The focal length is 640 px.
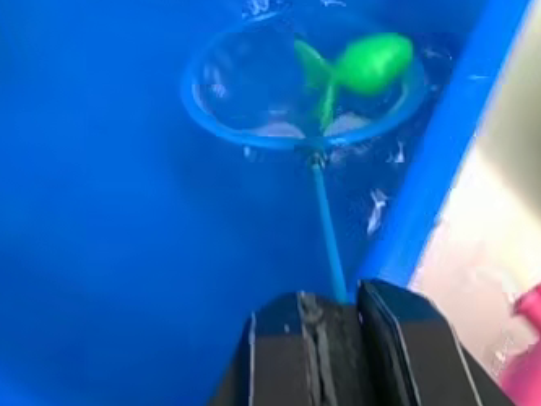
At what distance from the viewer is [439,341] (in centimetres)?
6.8

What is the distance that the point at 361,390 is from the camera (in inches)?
2.64

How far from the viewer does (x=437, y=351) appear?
0.067 meters

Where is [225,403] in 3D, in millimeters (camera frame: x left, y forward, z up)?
(5, 63, -20)

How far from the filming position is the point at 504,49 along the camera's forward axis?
0.152 m

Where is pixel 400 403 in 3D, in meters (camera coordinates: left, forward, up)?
(-0.013, 0.061, -0.020)

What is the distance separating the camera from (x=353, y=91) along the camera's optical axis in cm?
19.6

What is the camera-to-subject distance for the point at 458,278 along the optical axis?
0.202m

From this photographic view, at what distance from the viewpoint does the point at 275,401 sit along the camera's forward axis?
0.061m

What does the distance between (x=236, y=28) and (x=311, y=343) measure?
16.0cm

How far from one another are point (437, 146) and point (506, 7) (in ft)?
0.167

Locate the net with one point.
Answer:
[302, 86]

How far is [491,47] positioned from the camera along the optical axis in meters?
0.152
